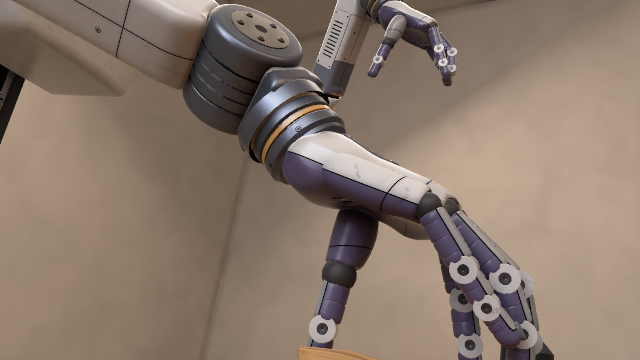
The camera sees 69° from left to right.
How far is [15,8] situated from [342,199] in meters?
0.59

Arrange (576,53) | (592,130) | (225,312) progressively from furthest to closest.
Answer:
1. (225,312)
2. (576,53)
3. (592,130)

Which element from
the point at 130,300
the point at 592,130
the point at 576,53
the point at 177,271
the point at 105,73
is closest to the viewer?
the point at 105,73

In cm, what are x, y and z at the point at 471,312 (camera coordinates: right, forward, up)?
(8.8, 27.1, -7.7)

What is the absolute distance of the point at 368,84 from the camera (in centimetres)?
340.3

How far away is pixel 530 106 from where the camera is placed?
2742 millimetres

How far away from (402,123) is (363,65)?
2.042 ft

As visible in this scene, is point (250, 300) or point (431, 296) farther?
point (250, 300)

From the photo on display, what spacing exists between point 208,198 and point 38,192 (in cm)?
119.8

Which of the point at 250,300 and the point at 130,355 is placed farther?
the point at 250,300

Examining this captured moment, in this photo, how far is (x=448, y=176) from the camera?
2863 mm

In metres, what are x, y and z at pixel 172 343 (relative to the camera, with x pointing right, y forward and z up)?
(-0.995, 3.156, -1.103)

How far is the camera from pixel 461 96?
2.99 metres

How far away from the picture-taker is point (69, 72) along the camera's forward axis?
74.7 centimetres

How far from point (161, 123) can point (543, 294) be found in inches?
97.78

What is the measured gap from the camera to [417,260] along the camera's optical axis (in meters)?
2.79

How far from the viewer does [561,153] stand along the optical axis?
2571mm

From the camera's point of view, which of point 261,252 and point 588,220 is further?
point 261,252

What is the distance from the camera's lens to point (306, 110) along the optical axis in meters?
0.29

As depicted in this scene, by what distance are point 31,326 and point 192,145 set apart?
1464mm

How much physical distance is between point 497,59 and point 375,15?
2405 mm

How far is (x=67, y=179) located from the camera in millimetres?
2549

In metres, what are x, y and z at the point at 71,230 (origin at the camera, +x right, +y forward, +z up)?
(-1.365, 2.569, -0.277)
